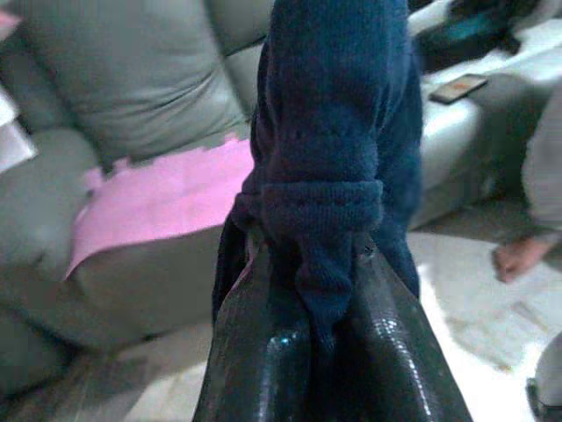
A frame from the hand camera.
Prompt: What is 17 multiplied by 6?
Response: 102

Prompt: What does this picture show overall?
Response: A gripper with dark jaws holds a bunched navy cloth in front of a grey-green sofa with a pink cloth on its seat, and a person's bare foot is visible at the right.

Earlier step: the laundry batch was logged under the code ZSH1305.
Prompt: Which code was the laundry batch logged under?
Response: The laundry batch was logged under the code ZSH1305.

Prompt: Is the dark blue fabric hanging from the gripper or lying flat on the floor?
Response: Held up in the gripper

Prompt: How far does the camera sit from the surface at x=282, y=280?
Response: 64 mm, roughly.

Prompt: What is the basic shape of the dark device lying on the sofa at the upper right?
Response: A flat rectangle

